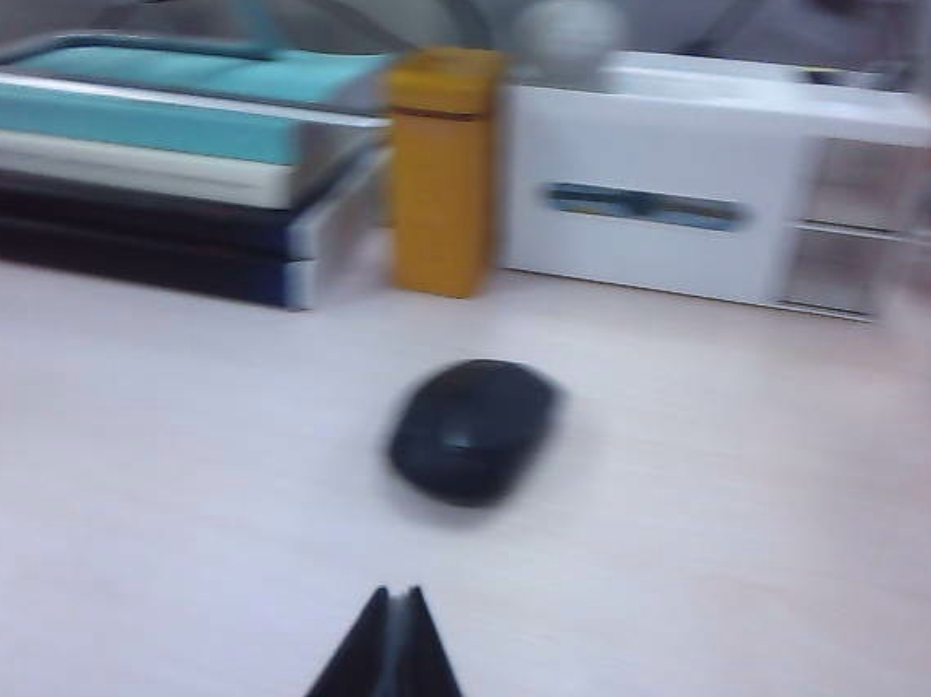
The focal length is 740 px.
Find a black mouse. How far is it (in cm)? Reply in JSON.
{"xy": [473, 424], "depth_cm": 30.9}
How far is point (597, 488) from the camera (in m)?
0.32
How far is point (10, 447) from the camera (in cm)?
33.1
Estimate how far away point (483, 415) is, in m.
0.32
